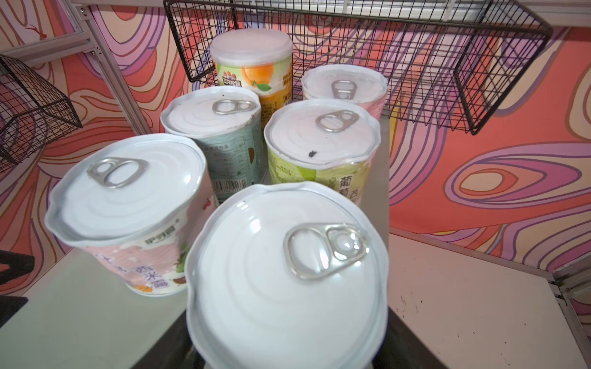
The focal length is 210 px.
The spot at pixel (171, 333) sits 6.7 cm from the camera.
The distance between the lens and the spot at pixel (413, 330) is 40.7 cm.
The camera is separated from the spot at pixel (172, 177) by 11.2 cm.
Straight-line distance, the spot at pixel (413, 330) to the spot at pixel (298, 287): 48.5 cm.
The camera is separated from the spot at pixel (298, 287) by 6.9 cm.
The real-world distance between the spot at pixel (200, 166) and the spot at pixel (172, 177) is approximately 1.5 cm.
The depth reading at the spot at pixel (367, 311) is 6.4 cm.
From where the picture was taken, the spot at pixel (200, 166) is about 11.7 cm away.
